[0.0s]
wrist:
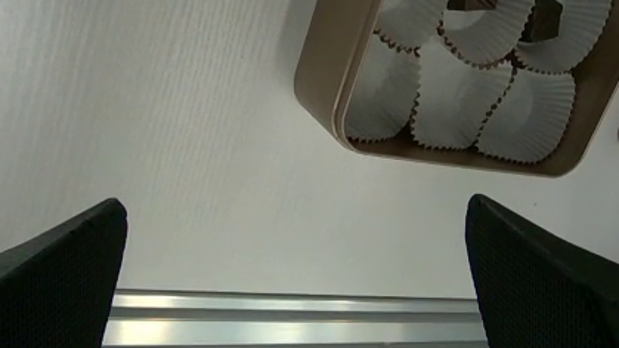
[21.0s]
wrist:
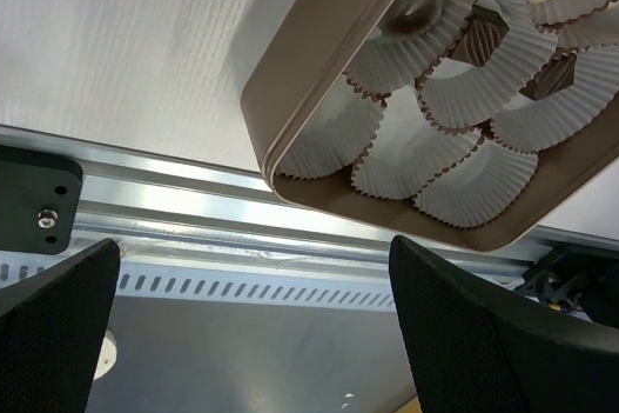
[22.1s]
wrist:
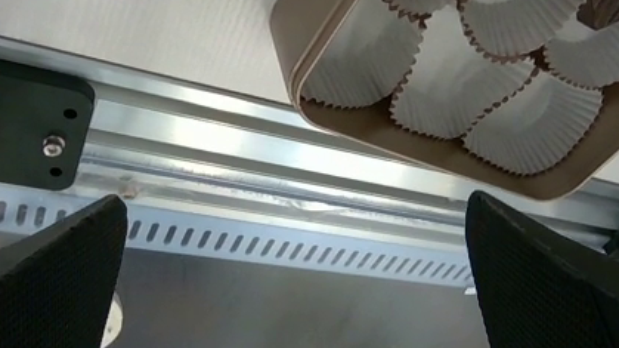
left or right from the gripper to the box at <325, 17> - right
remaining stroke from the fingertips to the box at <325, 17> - 3.8 inches
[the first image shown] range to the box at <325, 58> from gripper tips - 6.4 inches
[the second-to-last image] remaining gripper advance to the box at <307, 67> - 3.0 inches
